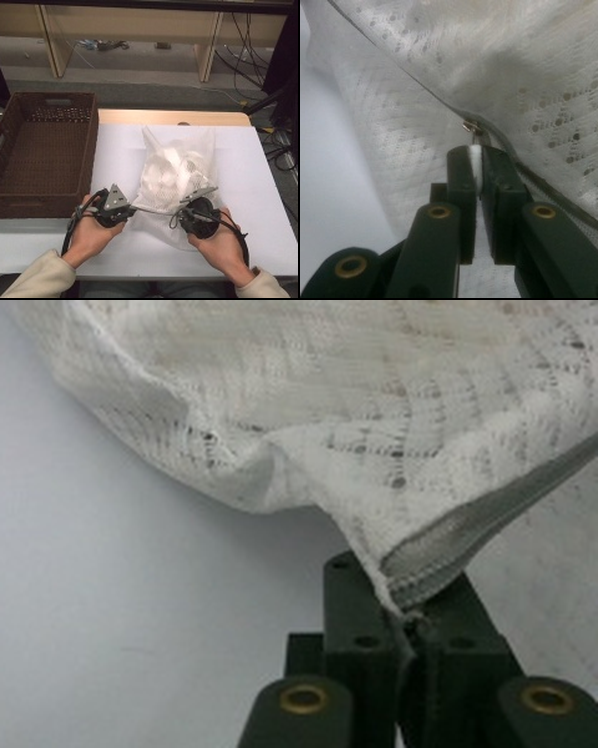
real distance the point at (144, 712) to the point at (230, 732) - 2.3 cm
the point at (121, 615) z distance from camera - 17.2 cm
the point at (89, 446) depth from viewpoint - 21.5 cm
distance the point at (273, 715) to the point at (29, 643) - 12.3 cm
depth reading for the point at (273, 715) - 6.8 cm
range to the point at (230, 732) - 14.9 cm
